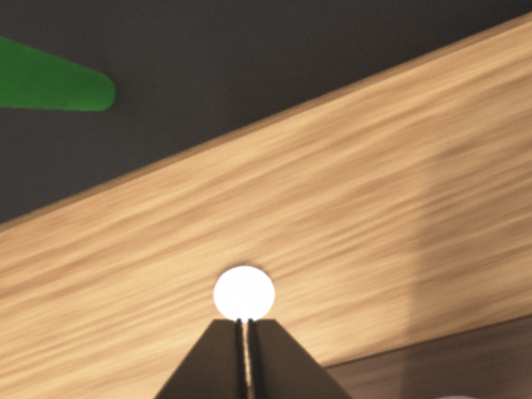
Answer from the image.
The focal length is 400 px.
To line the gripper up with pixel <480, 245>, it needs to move 0.100 meters right.
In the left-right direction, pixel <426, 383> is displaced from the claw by 0.084 meters right.
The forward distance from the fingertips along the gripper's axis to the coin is 0.067 meters.
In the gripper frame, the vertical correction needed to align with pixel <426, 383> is 0.065 meters down.
